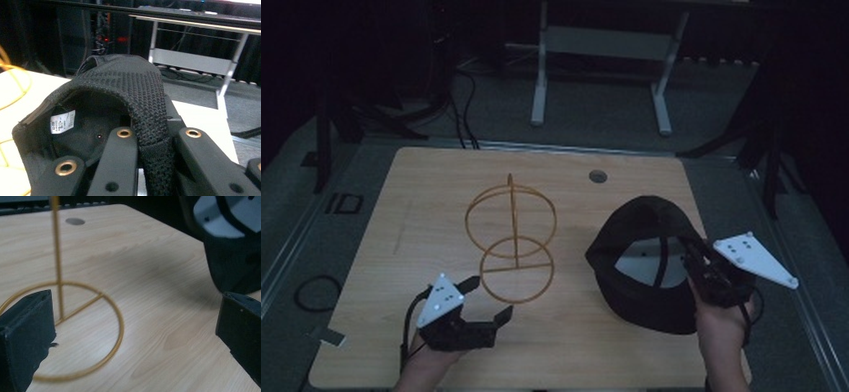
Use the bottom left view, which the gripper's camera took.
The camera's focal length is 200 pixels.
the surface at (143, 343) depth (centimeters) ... 24.8
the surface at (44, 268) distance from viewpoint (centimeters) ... 32.6
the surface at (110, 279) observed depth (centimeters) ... 33.9
